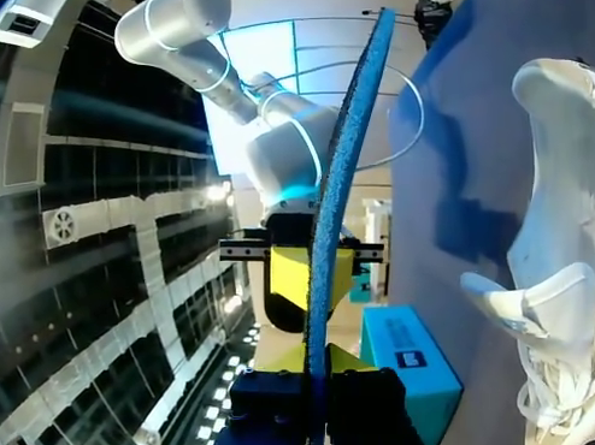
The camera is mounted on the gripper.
How far away does the spot at <380, 112> sit from the point where this was shot?

6.3 feet

Work out whether the spot at <206, 362> or the spot at <277, 254> is the more distant one.

the spot at <206, 362>

How far away does the spot at <110, 332> sit from the point where this was shot?

9.7 feet

Need the closer of the spot at <455, 337> and the spot at <424, 402> to the camera.

the spot at <424, 402>

